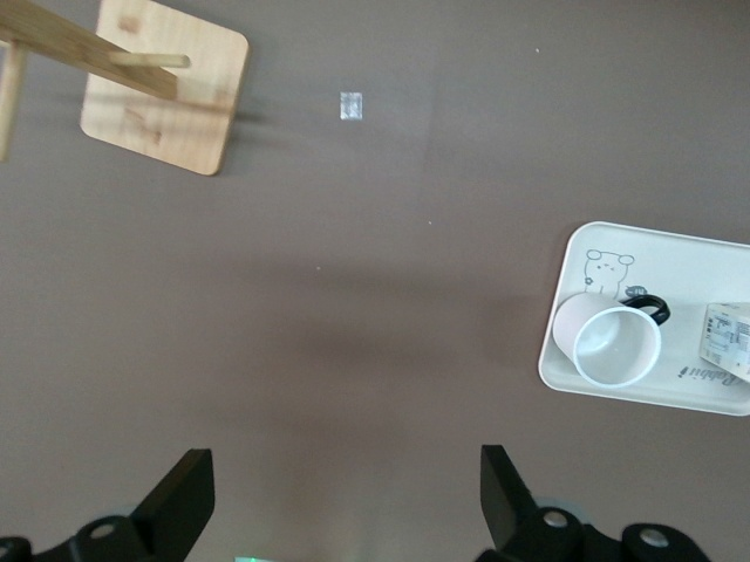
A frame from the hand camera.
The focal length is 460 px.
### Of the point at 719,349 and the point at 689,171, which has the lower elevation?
It's the point at 689,171.

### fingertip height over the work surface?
I'd estimate 15.9 in.

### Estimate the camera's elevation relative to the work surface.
The camera is at 21.6 in.

